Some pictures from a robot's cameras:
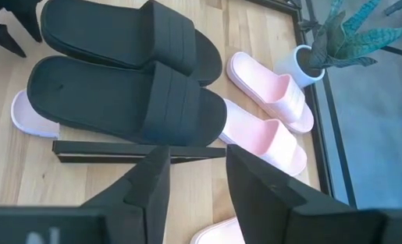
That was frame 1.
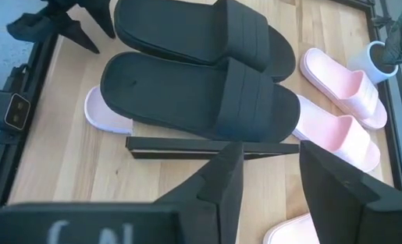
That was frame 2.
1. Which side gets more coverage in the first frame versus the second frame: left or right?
right
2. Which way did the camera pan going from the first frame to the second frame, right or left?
left
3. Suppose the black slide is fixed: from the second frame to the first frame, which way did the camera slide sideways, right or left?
right
